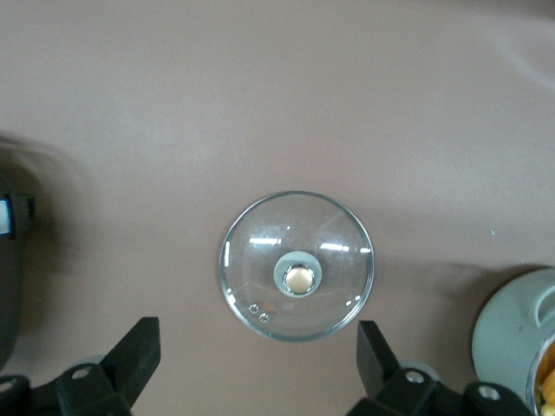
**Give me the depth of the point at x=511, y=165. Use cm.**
~51.8 centimeters.

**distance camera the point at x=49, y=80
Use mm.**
~498 millimeters.

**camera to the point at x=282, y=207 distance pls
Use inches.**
~20.5 inches.

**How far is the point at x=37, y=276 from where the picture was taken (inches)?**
~20.7 inches.

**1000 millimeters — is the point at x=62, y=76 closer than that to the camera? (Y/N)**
Y.

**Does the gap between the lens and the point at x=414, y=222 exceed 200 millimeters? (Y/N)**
Y.

